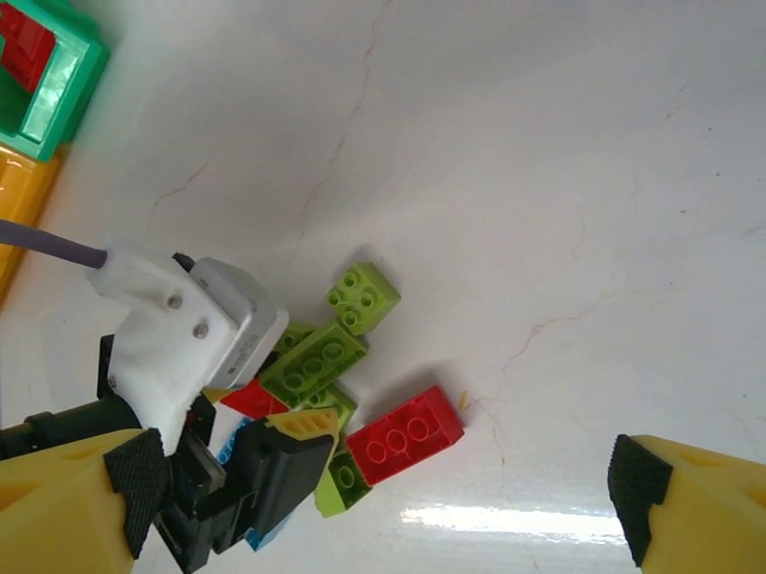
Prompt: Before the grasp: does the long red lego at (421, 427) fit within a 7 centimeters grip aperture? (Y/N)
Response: Y

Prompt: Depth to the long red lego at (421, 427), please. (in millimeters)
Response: 259

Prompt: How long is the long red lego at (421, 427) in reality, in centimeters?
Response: 6.7

